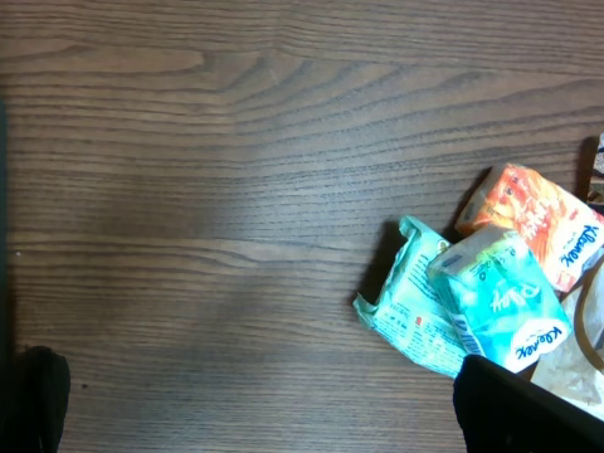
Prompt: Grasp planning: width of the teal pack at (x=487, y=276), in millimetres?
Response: Around 55 millimetres across.

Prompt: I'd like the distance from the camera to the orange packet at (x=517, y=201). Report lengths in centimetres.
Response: Its depth is about 25.1 centimetres.

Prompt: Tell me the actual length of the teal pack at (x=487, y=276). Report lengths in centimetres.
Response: Around 7.8 centimetres long.

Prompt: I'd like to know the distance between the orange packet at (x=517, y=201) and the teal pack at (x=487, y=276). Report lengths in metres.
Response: The distance is about 0.064 metres.

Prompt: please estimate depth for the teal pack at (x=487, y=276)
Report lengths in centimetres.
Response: About 21.9 centimetres.

